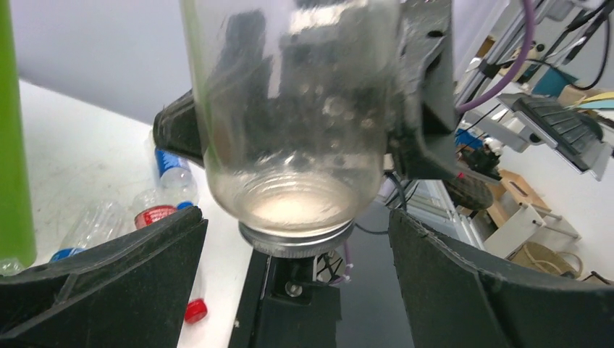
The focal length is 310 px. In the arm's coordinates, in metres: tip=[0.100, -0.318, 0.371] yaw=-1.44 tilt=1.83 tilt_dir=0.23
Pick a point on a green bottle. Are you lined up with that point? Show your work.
Green bottle: at (18, 246)
Spot straight below the gripper: below the image
Offset right in the image ≈ -0.256 m
Offset up in the image ≈ 0.146 m
Image right, in the arm's axes = (cos(yaw), sin(yaw)) = (cos(-1.44), sin(-1.44)) = (0.130, -0.991)
Image up, in the arm's axes = (-sin(yaw), cos(yaw)) = (0.991, 0.130)
Move = offset right × image right + offset up × image up = -0.256 × (0.130, -0.991) + 0.146 × (0.991, 0.130) = (0.111, 0.273) m
Target = tip + move = (0.100, -0.318) + (0.111, 0.273) = (0.211, -0.045) m
Length of the move = √(0.111² + 0.273²) = 0.295 m
Lined up (within 0.02 m)? 0.295 ≥ 0.02, so no
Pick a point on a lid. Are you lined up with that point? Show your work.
Lid: at (197, 311)
Spot straight below the gripper: below the image
Offset right in the image ≈ -0.028 m
Offset up in the image ≈ 0.126 m
Image right, in the arm's axes = (cos(yaw), sin(yaw)) = (cos(-1.44), sin(-1.44)) = (0.130, -0.991)
Image up, in the arm's axes = (-sin(yaw), cos(yaw)) = (0.991, 0.130)
Move = offset right × image right + offset up × image up = -0.028 × (0.130, -0.991) + 0.126 × (0.991, 0.130) = (0.121, 0.044) m
Target = tip + move = (0.100, -0.318) + (0.121, 0.044) = (0.221, -0.274) m
Length of the move = √(0.121² + 0.044²) = 0.129 m
Lined up (within 0.02 m)? 0.129 ≥ 0.02, so no
